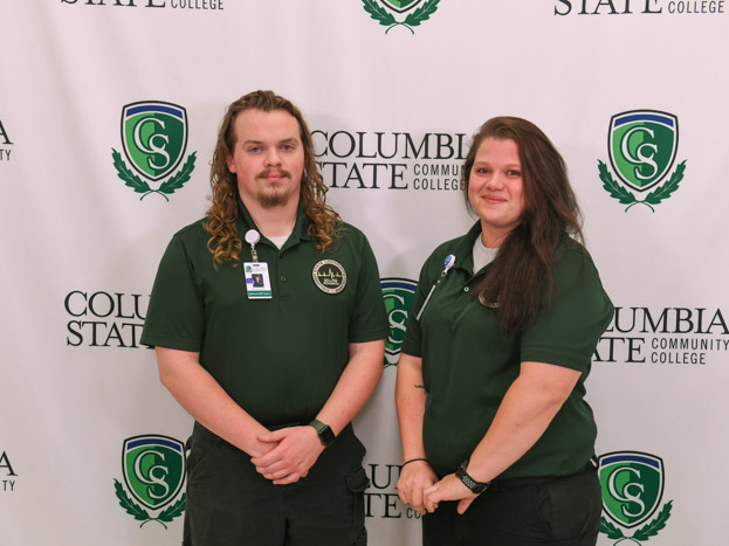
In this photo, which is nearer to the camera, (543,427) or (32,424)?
(543,427)

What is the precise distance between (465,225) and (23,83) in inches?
61.1

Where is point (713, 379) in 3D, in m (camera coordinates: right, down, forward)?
(1.17, 0.36, 2.09)

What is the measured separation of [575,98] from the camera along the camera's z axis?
204 cm

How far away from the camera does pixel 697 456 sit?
2107 mm

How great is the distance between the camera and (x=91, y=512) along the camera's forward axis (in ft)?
7.16

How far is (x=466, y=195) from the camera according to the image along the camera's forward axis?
169 cm

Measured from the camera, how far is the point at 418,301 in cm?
176

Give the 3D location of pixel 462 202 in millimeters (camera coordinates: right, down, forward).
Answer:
(334, -239, 2120)

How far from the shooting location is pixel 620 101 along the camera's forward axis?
2.04m

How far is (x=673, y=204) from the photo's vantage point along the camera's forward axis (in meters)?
2.06

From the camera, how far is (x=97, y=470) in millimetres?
2171

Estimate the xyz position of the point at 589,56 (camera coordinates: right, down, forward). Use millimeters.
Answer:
(732, -705, 2031)

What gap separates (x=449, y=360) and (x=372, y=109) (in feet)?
3.14

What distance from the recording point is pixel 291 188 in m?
1.71

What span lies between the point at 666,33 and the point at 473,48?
62 centimetres

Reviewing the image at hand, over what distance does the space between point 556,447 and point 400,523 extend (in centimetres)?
93

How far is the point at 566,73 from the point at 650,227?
1.90 feet

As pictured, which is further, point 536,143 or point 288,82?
point 288,82

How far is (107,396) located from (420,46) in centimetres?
160
